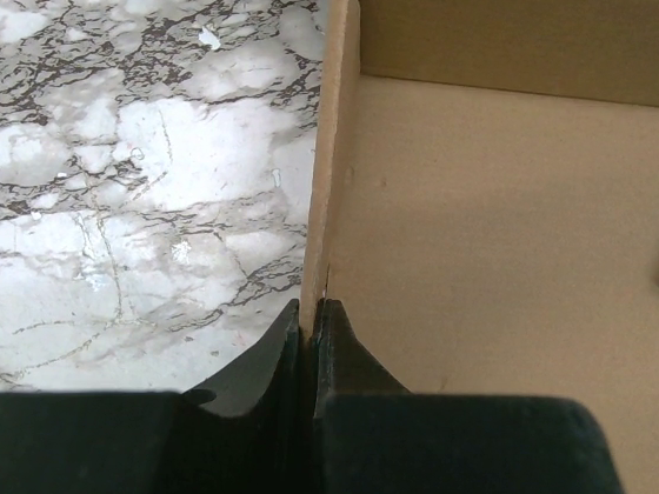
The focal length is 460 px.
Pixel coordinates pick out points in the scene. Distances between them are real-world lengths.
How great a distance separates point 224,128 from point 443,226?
0.293 feet

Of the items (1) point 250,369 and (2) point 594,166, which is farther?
(2) point 594,166

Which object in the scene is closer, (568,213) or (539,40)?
(539,40)

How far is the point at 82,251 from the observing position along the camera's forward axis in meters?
0.171

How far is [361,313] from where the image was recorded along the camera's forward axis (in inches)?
6.79

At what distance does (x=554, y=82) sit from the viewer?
166 millimetres

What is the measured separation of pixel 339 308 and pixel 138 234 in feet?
0.283

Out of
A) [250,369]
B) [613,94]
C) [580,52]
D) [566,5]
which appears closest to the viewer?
[250,369]

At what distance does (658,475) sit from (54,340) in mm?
238

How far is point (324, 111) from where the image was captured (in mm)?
116

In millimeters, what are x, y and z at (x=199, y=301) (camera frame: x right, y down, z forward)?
(-48, 20, 172)

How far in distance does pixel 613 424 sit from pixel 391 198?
124 mm

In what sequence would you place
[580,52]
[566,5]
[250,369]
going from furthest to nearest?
[580,52] → [566,5] → [250,369]

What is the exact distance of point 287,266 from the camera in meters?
0.173

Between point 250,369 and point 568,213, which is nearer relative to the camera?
point 250,369

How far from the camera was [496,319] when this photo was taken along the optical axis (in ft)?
0.570

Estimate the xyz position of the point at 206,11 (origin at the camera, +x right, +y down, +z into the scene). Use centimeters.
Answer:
(-4.6, -8.8, 17.2)

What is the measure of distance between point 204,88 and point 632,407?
205 mm

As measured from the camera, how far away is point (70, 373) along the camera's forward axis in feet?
0.562

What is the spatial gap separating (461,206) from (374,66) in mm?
60

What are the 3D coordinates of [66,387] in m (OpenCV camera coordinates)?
(-0.098, 0.052, 0.171)

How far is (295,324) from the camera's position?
0.118 meters

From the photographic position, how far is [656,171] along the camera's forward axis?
0.175 meters
